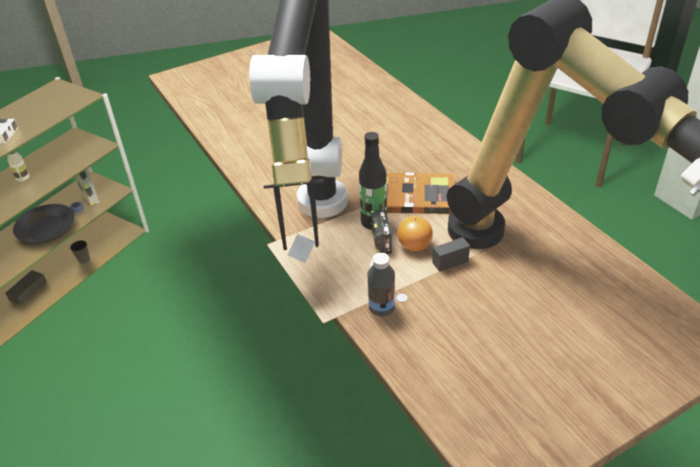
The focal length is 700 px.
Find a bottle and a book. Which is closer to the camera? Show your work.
Bottle: at (381, 286), depth ~ 131.6 cm
Book: at (418, 193), depth ~ 162.8 cm
Comparison: 131.6 < 162.8
Answer: bottle
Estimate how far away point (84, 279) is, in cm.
283.0
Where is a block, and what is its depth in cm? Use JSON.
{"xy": [301, 248], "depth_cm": 134.5}
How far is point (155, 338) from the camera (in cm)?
258.4
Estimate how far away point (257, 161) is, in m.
1.789
